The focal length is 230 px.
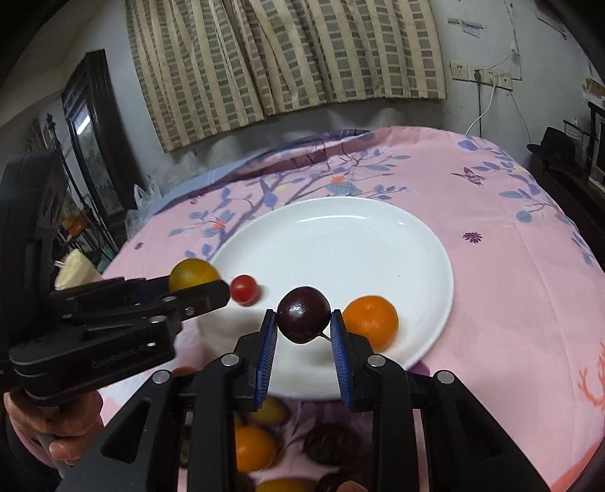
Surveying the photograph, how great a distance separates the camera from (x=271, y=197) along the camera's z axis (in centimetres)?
42.2

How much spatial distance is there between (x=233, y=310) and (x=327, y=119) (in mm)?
966

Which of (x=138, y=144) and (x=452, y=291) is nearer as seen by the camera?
(x=452, y=291)

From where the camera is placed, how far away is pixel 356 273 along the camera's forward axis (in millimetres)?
242

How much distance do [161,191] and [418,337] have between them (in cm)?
134.6

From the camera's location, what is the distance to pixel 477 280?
190 mm

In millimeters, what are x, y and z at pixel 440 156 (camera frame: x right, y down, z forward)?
(298, -222, 412)

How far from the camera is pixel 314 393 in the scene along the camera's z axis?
0.133 meters

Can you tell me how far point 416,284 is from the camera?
0.207 m

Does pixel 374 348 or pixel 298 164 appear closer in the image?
pixel 374 348

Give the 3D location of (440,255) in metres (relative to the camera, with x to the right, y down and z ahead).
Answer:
(0.132, -0.003, 0.198)

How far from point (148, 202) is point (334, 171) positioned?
3.776 ft

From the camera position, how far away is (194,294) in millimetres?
123

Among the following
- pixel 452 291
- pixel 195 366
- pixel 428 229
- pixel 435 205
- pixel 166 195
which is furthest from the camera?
pixel 166 195

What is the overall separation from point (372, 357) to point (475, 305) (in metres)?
0.168

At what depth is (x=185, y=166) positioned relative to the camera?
1.190 m

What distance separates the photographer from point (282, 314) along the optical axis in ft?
0.395

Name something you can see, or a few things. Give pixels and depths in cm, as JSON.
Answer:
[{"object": "dark purple plum", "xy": [303, 319], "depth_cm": 11.6}, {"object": "tomato", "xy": [245, 290], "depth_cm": 22.6}, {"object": "orange", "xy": [373, 320], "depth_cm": 15.6}]
